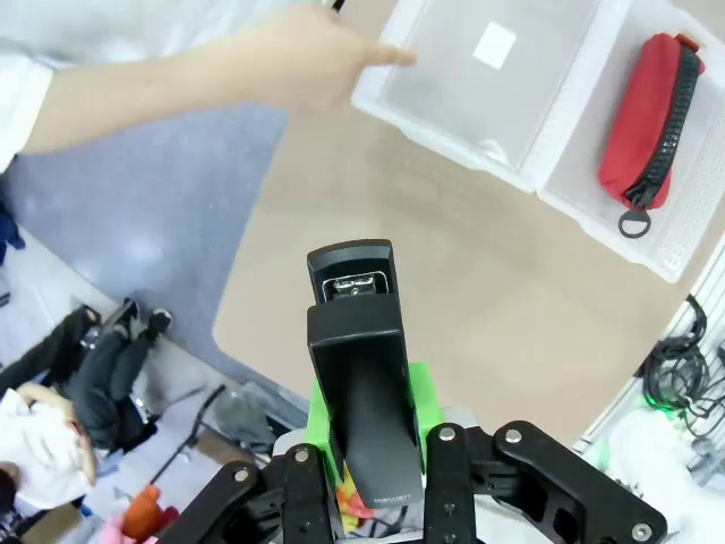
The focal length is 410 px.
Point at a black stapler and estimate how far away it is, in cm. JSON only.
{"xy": [354, 341], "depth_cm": 10.9}
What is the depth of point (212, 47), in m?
0.266
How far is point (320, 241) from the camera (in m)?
0.504
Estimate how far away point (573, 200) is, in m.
0.454
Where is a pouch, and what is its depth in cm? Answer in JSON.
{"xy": [645, 119], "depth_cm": 33.8}
